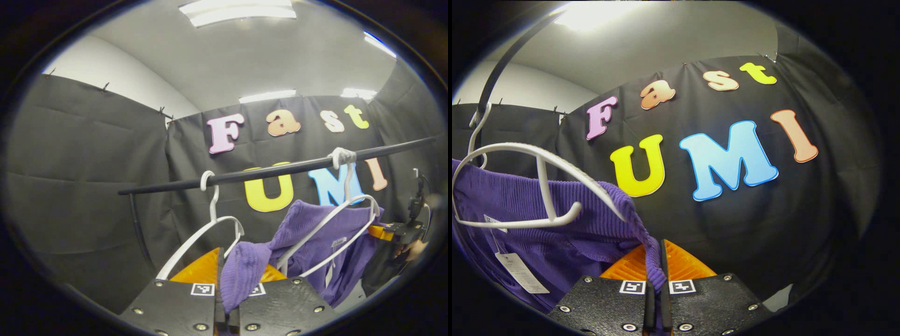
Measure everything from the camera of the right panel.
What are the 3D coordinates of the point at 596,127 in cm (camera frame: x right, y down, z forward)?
(-50.4, -30.3, 82.8)

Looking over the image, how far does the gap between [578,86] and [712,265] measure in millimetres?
3154

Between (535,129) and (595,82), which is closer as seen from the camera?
(535,129)

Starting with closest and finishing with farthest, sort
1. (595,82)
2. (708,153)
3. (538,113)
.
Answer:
1. (708,153)
2. (538,113)
3. (595,82)

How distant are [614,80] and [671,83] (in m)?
2.119

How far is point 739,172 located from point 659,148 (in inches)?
14.44

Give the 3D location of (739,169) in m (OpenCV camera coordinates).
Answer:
(0.232, 0.004, 0.519)

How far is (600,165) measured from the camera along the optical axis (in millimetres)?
751

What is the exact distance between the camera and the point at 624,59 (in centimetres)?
165.7

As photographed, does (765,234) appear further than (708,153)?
No

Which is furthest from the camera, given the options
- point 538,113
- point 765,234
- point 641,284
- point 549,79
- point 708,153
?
point 549,79

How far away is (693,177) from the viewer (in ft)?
1.871

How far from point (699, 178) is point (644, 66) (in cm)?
252.1

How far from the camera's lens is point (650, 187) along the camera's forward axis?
24.74 inches

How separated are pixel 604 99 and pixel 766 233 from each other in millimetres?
1261

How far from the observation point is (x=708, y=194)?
0.523 metres

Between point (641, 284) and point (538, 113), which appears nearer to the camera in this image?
point (641, 284)

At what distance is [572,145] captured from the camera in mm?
860

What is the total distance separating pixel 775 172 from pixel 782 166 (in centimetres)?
4.4

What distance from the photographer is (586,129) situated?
2.807 ft

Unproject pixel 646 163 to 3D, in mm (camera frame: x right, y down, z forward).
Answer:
(-132, -23, 669)

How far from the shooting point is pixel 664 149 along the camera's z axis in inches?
25.68

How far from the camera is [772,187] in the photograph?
1.504ft
